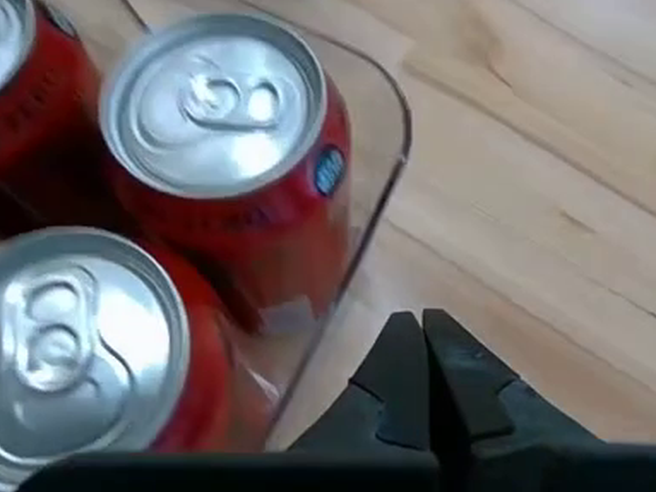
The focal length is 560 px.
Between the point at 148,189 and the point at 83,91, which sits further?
the point at 83,91

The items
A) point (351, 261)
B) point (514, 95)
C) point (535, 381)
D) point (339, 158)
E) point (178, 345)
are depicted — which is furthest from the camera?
point (514, 95)

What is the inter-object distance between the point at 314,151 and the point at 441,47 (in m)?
0.188

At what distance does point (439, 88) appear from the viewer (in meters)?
0.283

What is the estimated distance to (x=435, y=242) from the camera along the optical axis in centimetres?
25.3

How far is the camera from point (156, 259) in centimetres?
12.5

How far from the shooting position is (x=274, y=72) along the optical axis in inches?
5.55

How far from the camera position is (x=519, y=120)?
274mm

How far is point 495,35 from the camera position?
0.965 feet

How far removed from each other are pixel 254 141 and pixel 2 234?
0.330 feet

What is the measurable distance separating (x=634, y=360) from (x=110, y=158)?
0.216 m

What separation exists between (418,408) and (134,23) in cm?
30.0

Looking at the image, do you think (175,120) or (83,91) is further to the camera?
(83,91)

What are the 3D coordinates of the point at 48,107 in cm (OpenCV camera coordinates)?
(-7.5, -3.7, 15.3)

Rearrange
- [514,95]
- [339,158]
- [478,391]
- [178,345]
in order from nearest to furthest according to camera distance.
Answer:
[478,391]
[178,345]
[339,158]
[514,95]

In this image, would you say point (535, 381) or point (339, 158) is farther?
point (535, 381)

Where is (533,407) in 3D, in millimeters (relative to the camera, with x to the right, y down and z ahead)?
(25, 20, 68)

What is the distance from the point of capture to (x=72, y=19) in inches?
12.23

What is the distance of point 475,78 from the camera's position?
285mm

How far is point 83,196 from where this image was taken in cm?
18.1

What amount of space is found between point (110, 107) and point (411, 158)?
6.35 inches

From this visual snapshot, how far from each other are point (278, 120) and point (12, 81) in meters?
0.069

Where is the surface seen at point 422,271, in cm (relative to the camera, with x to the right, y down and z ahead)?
(4.2, 1.1, 24.8)
